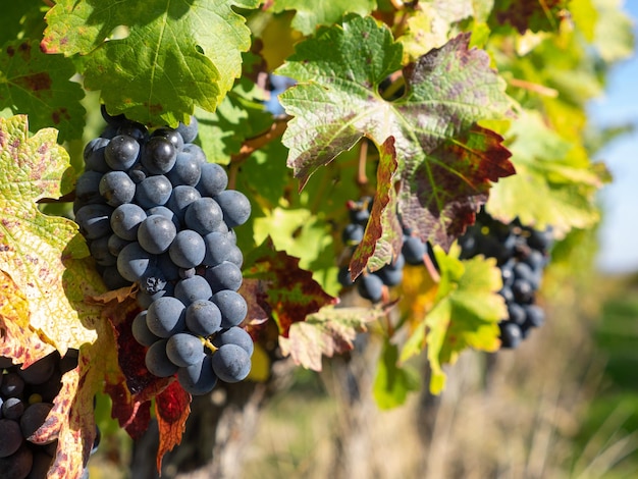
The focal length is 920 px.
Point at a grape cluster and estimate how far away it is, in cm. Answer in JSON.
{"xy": [168, 247], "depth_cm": 36.6}
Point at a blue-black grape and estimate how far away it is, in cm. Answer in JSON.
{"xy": [198, 377], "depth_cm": 36.1}
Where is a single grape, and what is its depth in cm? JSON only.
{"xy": [230, 308], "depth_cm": 36.6}
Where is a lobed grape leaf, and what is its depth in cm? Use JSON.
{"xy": [412, 120], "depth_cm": 44.0}
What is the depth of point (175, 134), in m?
0.39
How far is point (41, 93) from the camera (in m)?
0.41
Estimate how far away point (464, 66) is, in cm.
43.4
